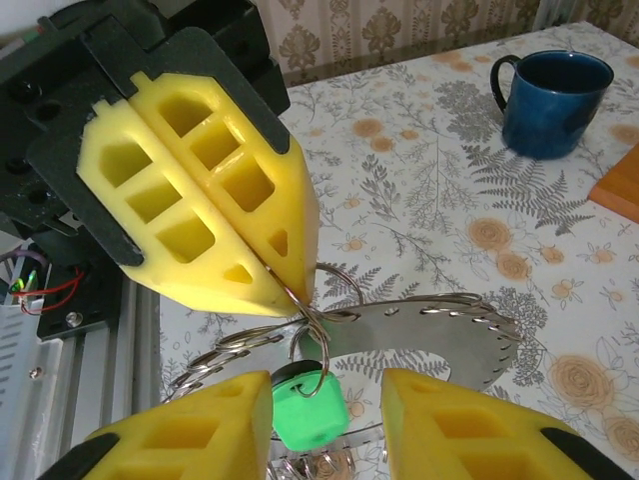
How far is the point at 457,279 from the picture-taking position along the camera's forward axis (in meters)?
0.348

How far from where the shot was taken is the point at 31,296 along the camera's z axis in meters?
0.367

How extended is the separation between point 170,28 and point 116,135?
0.107 ft

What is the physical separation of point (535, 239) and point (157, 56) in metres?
0.369

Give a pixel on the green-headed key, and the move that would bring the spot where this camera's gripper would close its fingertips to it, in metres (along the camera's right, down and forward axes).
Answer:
[308,410], offset (-0.005, 0.015, 0.023)

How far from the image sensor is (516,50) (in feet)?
1.963

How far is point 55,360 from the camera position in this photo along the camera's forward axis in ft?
1.098

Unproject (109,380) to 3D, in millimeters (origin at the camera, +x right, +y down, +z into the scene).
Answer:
(-177, 117, 320)

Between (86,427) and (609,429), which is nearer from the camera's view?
(609,429)

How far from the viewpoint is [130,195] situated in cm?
8.9

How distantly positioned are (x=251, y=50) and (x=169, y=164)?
6.8 centimetres

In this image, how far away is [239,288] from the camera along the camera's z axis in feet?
0.293

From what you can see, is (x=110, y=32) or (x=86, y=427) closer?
(x=110, y=32)

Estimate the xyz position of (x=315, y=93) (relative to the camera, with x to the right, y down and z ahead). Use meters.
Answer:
(-0.011, -0.215, 0.574)

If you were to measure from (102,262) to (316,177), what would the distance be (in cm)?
24.2

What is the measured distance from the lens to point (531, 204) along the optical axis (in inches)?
15.60

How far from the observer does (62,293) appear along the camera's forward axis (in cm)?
36.9
